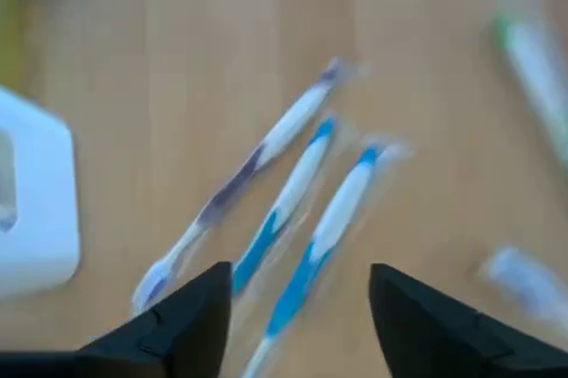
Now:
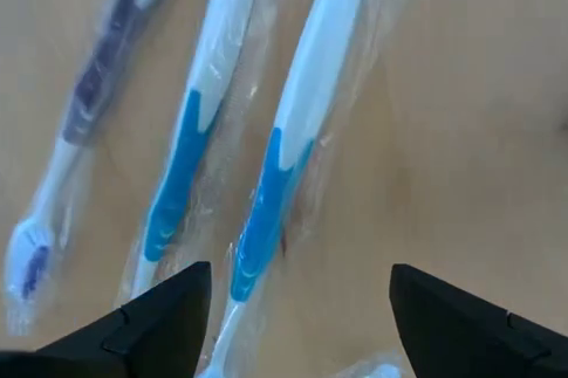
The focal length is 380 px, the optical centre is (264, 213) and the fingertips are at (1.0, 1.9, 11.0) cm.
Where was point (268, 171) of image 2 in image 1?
[303, 262]
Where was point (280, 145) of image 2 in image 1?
[313, 248]
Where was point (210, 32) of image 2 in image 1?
[292, 181]
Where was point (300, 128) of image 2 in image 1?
[326, 240]
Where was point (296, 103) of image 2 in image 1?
[327, 226]
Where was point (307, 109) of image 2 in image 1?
[331, 231]
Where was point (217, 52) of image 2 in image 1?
[293, 190]
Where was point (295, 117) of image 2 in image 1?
[325, 233]
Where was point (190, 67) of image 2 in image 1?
[276, 198]
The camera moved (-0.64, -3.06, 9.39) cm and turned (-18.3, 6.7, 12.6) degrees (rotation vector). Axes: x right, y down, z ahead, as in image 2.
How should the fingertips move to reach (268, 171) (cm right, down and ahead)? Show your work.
In image 1: (303, 262)
Lens distortion: small
Without the rotation = (303, 262) rotated by (18.3, -6.7, -12.6) degrees = (255, 135)
Shift in y = 135 - 171 = -36 px
Pixels from centre = 135 - 213 = -78 px
Depth = (focal length * move down - pixels from centre * move ahead) / shift = (380 * (-3.06) - (-78) * 9.39) / (-36) = (-1162.8 - (-732.42)) / (-36) = -430.38 / (-36) = 12.0 cm
Right of the camera = (x - centre x) * depth / focal length = (268 - 264) * 12.0 / 380 = 0.1 cm
Down from the camera = (y - centre y) * depth / focal length = (171 - 213) * 12.0 / 380 = -1.3 cm
Offset = (right, down, depth) - fingertips = (0.1, -1.3, 12.0) - (1.0, 1.9, 11.0) = (-0.9, -3.2, 1.0) cm
Would the fingertips close on that exact spot? no
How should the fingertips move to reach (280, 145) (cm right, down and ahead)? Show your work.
In image 1: (313, 248)
Lens distortion: small
Without the rotation = (313, 248) rotated by (18.3, -6.7, -12.6) degrees = (262, 119)
Shift in y = 119 - 145 = -26 px
Pixels from centre = 119 - 213 = -94 px
Depth = (focal length * move down - pixels from centre * move ahead) / shift = (380 * (-3.06) - (-94) * 9.39) / (-26) = (-1162.8 - (-882.66)) / (-26) = -280.14 / (-26) = 10.8 cm
Right of the camera = (x - centre x) * depth / focal length = (280 - 264) * 10.8 / 380 = 0.5 cm
Down from the camera = (y - centre y) * depth / focal length = (145 - 213) * 10.8 / 380 = -1.9 cm
Offset = (right, down, depth) - fingertips = (0.5, -1.9, 10.8) - (1.0, 1.9, 11.0) = (-0.5, -3.8, -0.2) cm
Would the fingertips close on that exact spot? no
